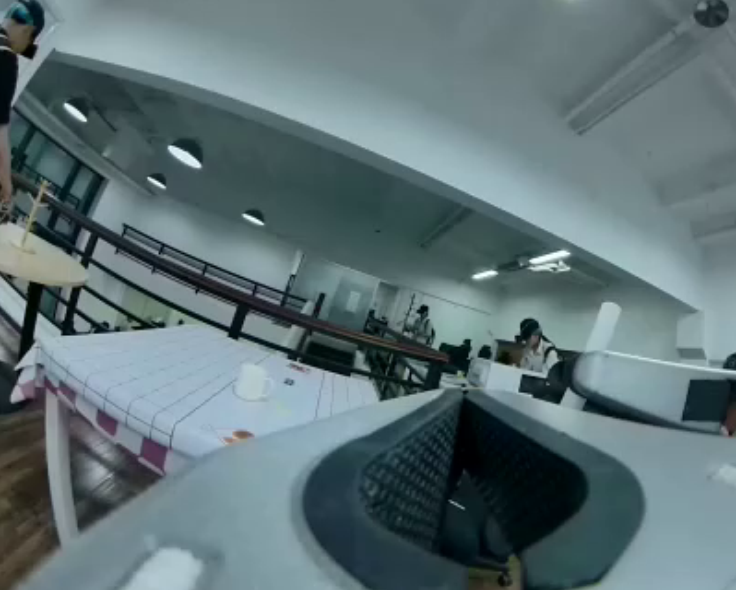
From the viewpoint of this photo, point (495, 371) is 208.8 cm away.
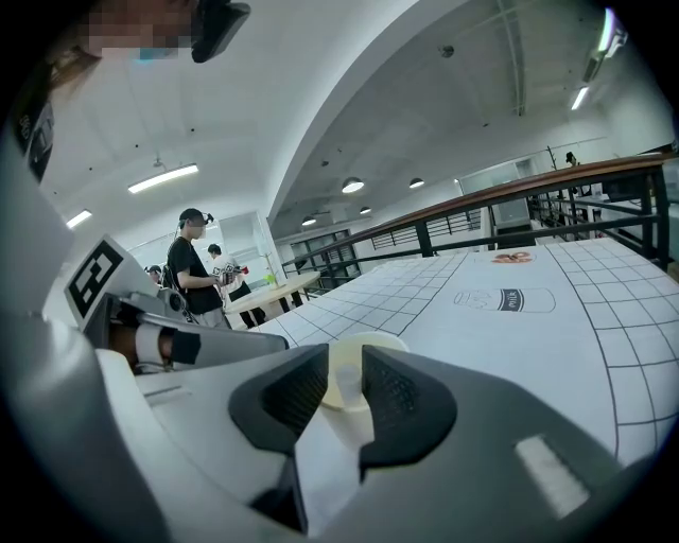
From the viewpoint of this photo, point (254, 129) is 195.7 cm away.
